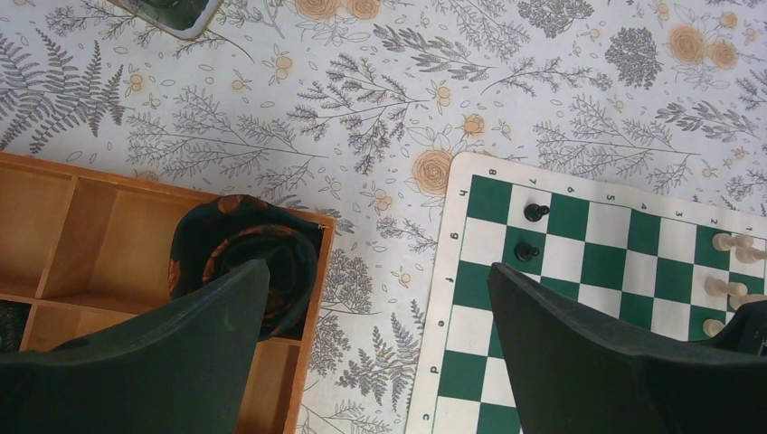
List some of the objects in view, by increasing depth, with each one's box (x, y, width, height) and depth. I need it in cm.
- wooden compartment box: [0, 153, 335, 281], 27.6 cm
- black chess pawn: [514, 242, 26, 20], 32.8 cm
- black chess pawn: [524, 203, 26, 19], 32.9 cm
- green white chessboard: [406, 153, 361, 281], 34.6 cm
- white chess piece: [712, 233, 41, 18], 35.2 cm

